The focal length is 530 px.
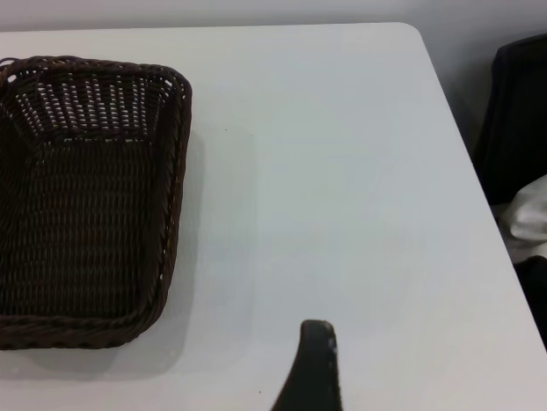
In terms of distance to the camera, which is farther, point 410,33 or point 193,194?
point 410,33

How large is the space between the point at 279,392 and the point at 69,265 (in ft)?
0.75

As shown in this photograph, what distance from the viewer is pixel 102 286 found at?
0.50 metres

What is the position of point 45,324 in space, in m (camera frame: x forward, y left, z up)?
(0.423, 0.180, -0.094)

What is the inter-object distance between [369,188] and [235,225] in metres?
0.15

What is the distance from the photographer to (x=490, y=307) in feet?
1.66

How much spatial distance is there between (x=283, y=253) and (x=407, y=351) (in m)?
0.15

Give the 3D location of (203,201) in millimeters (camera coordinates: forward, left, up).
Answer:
(562, 74, 4)

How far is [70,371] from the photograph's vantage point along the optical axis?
457 mm

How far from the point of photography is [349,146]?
615 millimetres

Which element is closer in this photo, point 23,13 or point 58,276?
point 58,276

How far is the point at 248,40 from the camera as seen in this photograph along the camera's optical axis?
28.12 inches

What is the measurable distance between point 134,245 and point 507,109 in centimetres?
67.1

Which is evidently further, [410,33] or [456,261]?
[410,33]

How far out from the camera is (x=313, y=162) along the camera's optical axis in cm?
59.9

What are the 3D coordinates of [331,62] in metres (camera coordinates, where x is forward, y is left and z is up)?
(0.696, -0.075, 0.184)

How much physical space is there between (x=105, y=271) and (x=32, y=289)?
0.217 ft

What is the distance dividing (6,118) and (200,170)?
0.656 ft

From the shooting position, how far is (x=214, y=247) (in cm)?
53.0

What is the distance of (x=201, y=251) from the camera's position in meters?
0.53

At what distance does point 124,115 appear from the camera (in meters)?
0.59
